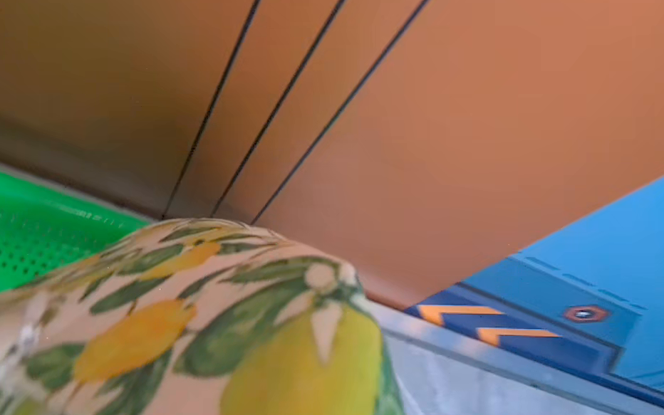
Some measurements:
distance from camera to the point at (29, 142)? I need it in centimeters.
Depth: 38.2 centimeters.
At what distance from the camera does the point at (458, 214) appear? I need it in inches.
I'd say 14.8 inches.
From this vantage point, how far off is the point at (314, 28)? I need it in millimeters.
It's about 252 millimeters away.
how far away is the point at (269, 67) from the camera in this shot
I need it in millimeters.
281 millimeters.
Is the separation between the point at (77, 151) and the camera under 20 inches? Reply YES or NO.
YES.
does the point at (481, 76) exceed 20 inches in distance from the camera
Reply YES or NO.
NO.
